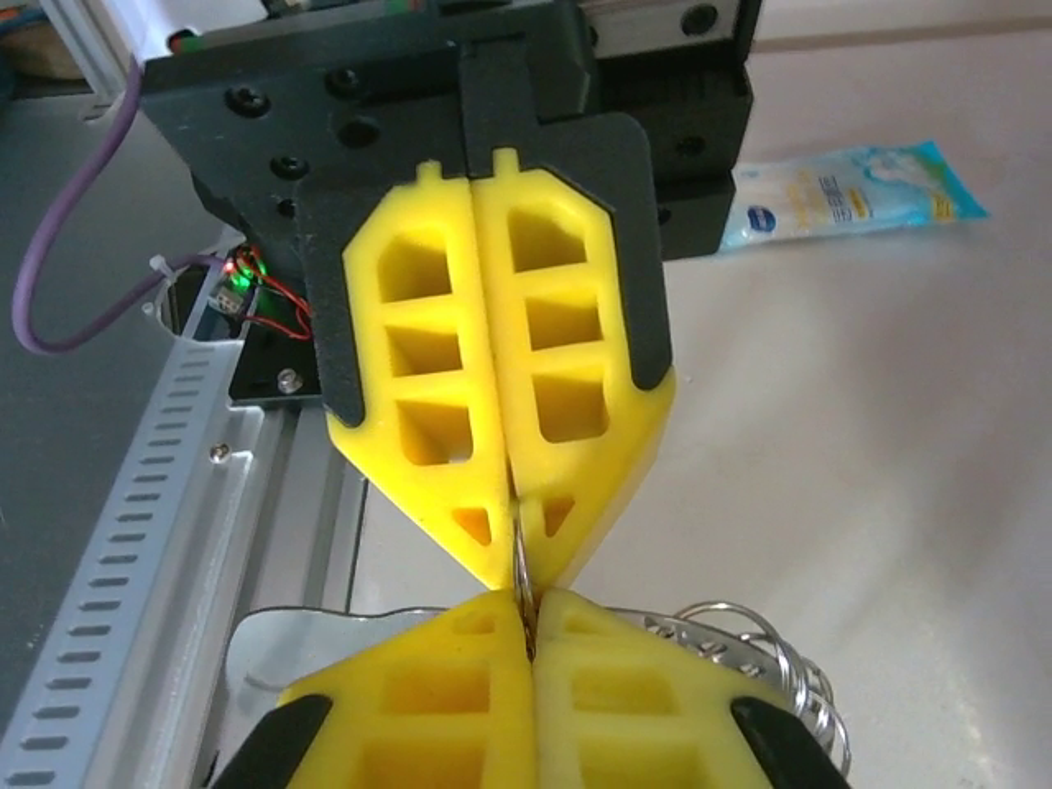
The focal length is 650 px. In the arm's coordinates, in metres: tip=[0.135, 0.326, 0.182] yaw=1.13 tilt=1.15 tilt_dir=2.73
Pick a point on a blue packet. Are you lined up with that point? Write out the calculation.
Blue packet: at (852, 189)
Spot straight below the gripper: below the image
Gap right in the image ≈ 0.194 m
Gap up in the image ≈ 0.323 m
Image right, in the arm's axes = (cos(yaw), sin(yaw)) = (cos(1.13), sin(1.13)) = (0.427, 0.904)
Image up, in the arm's axes = (-sin(yaw), cos(yaw)) = (-0.904, 0.427)
Move = gap right · image right + gap up · image up = 0.194 · (0.427, 0.904) + 0.323 · (-0.904, 0.427) = (-0.209, 0.313) m
New position = tip + move = (0.135, 0.326) + (-0.209, 0.313) = (-0.074, 0.639) m
Distance to move = √((-0.209)² + 0.313²) = 0.376 m
Lined up (within 0.02 m)? 0.376 ≥ 0.02, so no
